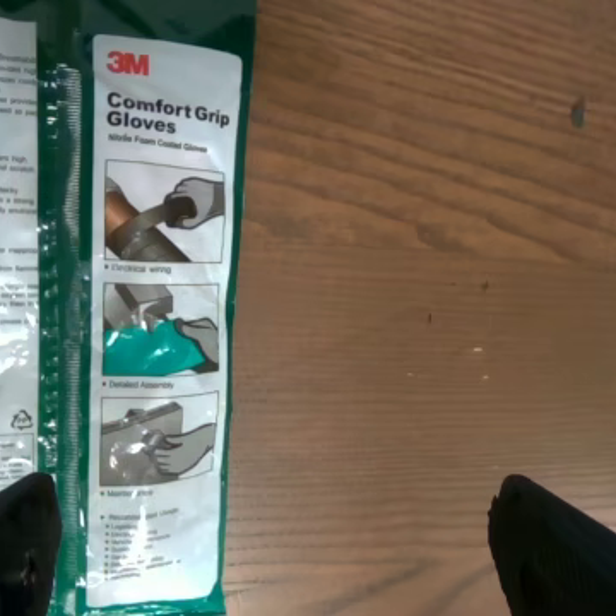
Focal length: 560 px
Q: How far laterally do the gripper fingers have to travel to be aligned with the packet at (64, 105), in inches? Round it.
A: Left by 3 in
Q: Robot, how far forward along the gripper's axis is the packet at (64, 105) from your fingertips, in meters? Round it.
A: Roughly 0.15 m
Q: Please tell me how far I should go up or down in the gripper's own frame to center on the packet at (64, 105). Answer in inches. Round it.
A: Up by 2 in
